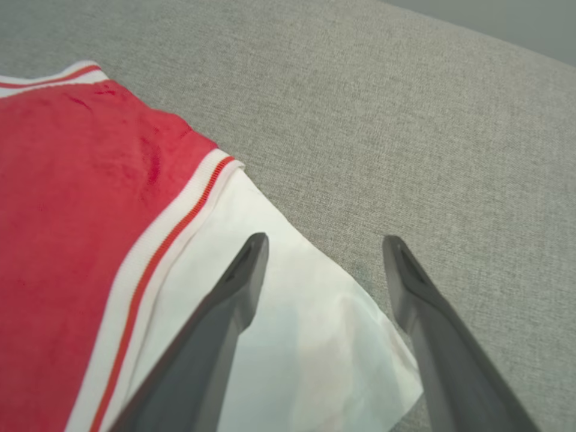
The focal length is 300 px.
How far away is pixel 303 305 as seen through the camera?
128mm

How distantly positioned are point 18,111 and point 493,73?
27.6 centimetres

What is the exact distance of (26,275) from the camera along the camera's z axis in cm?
12.6

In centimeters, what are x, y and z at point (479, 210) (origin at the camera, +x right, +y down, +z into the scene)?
(10.1, -0.3, 14.8)

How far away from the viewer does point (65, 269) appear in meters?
0.128

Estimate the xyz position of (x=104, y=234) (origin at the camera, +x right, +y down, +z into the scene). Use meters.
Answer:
(-0.079, 0.008, 0.133)

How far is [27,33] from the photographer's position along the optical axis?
0.173 m

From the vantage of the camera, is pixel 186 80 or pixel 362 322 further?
pixel 186 80

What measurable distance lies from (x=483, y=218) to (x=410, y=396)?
0.095m

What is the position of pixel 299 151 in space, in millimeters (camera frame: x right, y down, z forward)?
(6, -34, 154)

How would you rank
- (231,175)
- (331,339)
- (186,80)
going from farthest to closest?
(186,80)
(231,175)
(331,339)

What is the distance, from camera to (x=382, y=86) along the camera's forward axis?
172 millimetres

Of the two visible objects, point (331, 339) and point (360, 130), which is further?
point (360, 130)

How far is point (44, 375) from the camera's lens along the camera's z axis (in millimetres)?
116

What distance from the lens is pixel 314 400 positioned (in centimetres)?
11.7

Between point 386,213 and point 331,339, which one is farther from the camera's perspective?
point 386,213

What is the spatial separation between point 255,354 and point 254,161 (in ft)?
0.291

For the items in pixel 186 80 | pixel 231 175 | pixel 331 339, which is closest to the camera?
pixel 331 339

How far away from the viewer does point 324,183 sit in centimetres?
14.8

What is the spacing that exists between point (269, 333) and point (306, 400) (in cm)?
3.0

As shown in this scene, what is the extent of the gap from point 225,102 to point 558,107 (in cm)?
21.6

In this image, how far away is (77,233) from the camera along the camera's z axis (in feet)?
0.435

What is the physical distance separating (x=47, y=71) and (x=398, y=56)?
0.203 m
